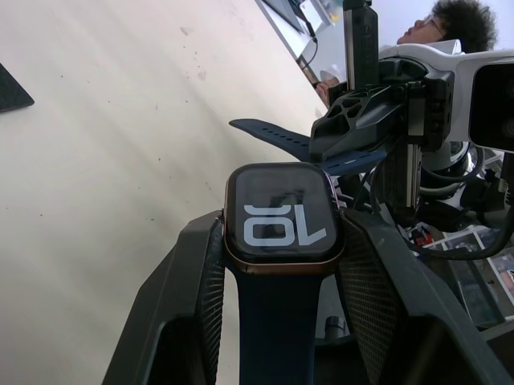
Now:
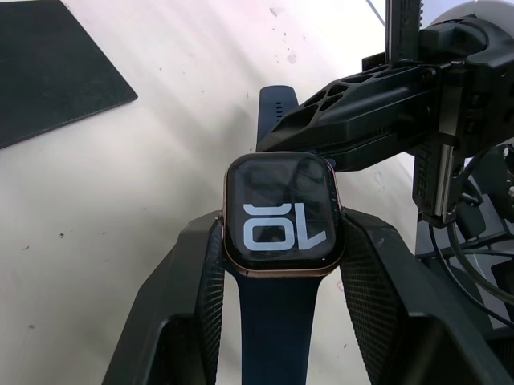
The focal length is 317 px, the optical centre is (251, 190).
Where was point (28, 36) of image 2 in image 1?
out of view
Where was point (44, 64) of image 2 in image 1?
out of view
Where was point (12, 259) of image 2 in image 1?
out of view
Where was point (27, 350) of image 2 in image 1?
out of view
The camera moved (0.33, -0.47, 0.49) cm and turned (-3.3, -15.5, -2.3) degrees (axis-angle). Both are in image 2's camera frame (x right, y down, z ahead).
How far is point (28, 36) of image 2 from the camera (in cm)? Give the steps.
Match in image 1: out of view, so can't triangulate
Depth by eye ~ 14.9 cm
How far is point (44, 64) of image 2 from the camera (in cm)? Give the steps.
Match in image 1: out of view, so can't triangulate
Depth by eye ~ 15.0 cm
